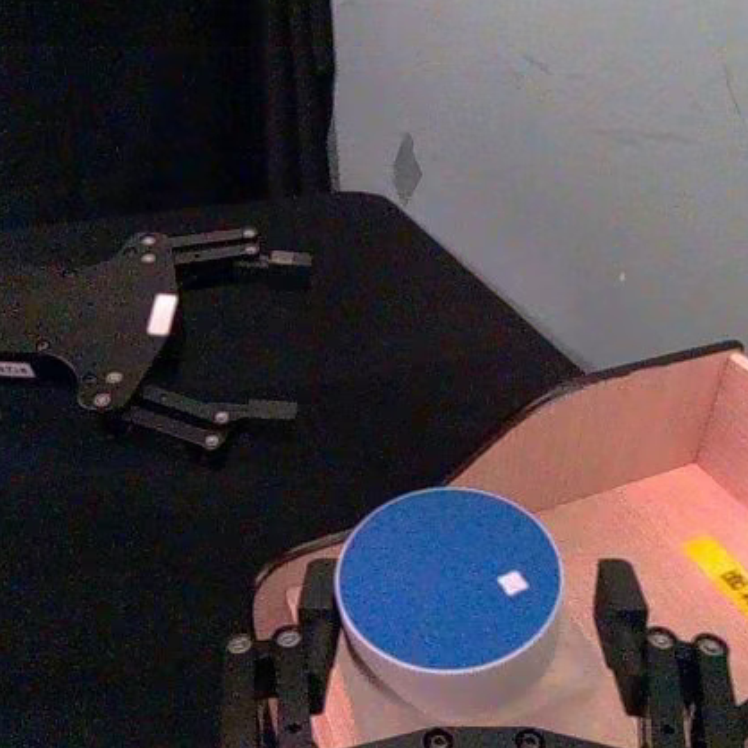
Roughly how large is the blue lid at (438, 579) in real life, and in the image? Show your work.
Real size ≈ 4.6 cm
Edge pixels: (337, 579), (561, 579)
Apparent size = 561 − 337 = 224 px
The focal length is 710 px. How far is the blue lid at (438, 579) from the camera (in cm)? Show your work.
Depth = focal length × real size / apparent size = 710 × 4.6 / 224 = 14.6 cm
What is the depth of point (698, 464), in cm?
28.9
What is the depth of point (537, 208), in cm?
52.3
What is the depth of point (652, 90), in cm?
39.2
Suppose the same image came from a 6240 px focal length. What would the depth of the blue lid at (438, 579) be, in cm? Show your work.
Depth = focal length × real size / apparent size = 6240 × 4.6 / 224 = 128.1 cm
